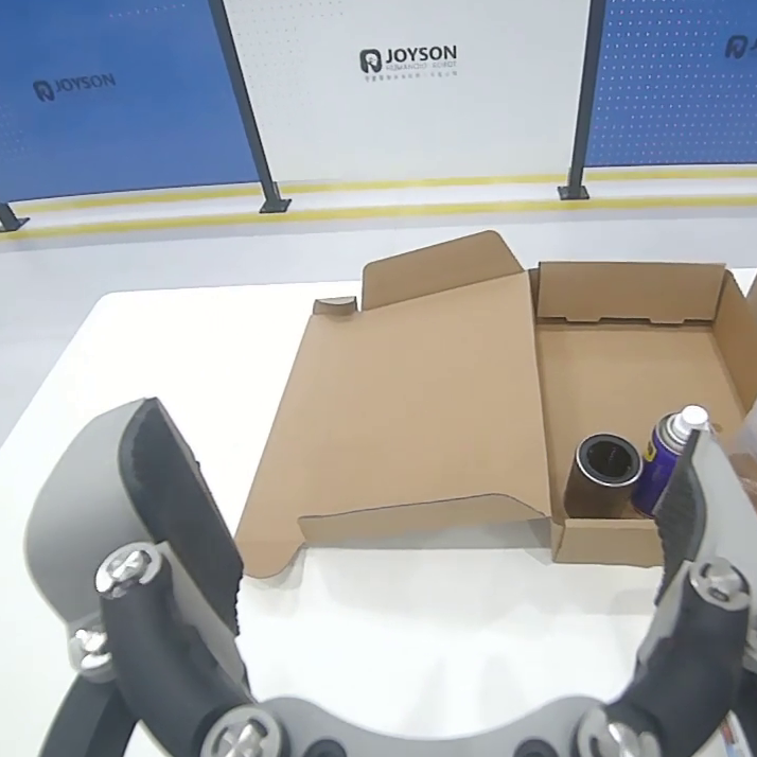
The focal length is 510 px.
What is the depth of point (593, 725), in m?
0.060
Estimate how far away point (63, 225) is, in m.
2.554
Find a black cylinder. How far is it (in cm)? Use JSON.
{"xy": [606, 463], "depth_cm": 40.8}
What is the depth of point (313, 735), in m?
0.062
